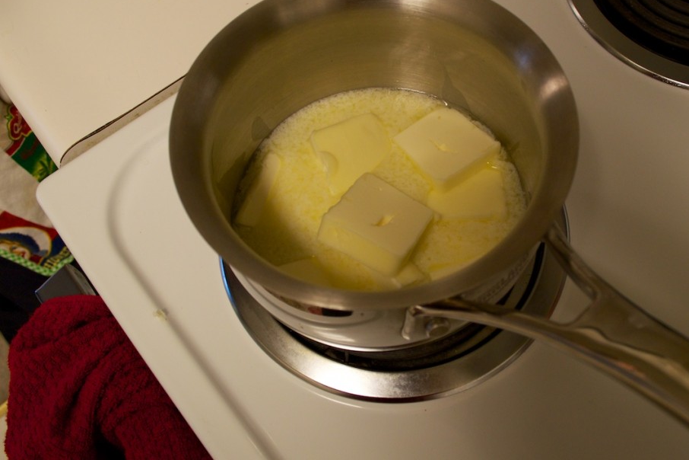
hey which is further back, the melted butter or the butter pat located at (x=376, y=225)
The melted butter, by depth.

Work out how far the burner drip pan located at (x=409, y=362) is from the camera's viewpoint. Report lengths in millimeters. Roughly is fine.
Approximately 372 mm.

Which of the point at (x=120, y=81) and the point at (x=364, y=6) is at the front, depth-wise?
Closer: the point at (x=364, y=6)

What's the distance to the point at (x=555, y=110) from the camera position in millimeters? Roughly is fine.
334 mm or so.

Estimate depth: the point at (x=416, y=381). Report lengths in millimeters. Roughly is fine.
About 364 mm.

